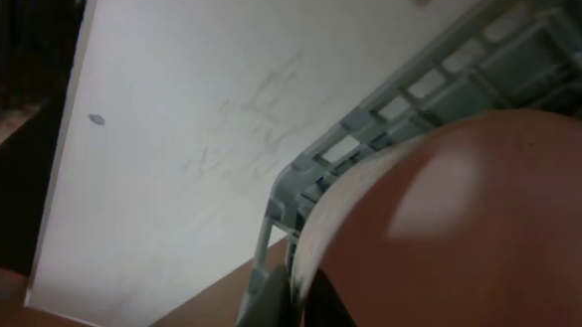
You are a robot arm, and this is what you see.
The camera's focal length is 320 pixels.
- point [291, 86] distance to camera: 34 centimeters.
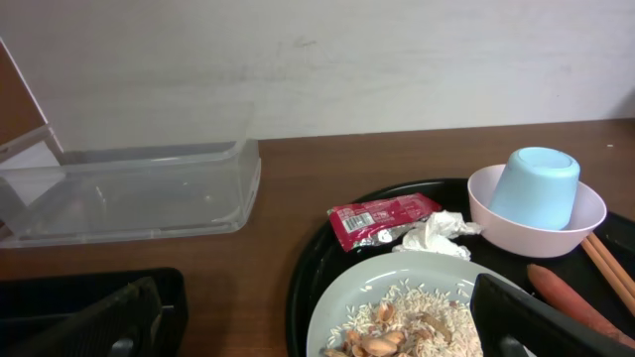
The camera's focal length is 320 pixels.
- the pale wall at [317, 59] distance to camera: 56 centimeters.
